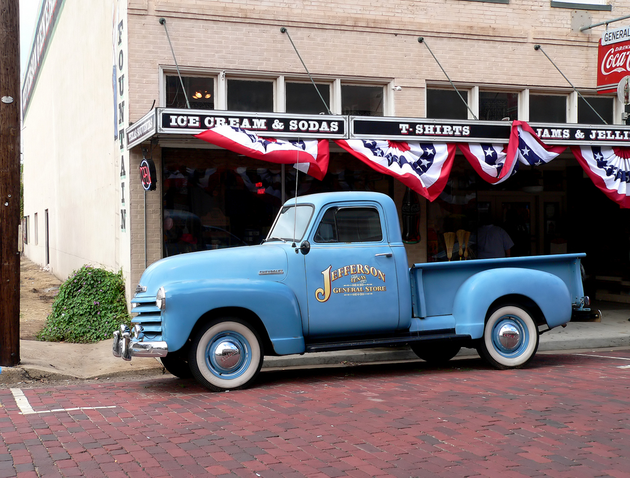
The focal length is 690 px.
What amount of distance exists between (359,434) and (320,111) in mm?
8279

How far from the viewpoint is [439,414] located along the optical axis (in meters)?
6.29

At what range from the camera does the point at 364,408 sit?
21.5 feet

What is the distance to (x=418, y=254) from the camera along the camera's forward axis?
13336 millimetres

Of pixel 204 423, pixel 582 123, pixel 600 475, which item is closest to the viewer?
pixel 600 475

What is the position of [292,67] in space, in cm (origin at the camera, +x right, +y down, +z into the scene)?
(-42, -313, 1257)

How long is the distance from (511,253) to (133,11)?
9.82 metres

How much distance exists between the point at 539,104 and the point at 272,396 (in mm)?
9713

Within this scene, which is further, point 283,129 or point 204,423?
point 283,129

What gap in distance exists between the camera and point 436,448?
5273 millimetres

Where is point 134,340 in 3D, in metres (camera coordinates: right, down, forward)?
(-1.93, 1.09, 7.39)

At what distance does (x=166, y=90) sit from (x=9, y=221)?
14.0ft

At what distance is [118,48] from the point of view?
12.4m

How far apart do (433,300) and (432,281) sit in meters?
0.23

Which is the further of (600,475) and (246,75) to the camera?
(246,75)

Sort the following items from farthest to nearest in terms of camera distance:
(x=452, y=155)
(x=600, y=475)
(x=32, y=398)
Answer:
(x=452, y=155) > (x=32, y=398) > (x=600, y=475)

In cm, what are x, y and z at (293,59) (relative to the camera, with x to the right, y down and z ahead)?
(-40, -327, 1258)

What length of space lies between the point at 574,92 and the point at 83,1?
12.0 meters

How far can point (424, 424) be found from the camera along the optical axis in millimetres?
5930

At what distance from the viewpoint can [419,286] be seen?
8.35 m

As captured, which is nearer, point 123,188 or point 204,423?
point 204,423

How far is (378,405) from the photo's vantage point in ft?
21.8

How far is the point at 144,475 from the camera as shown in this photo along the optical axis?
471 centimetres
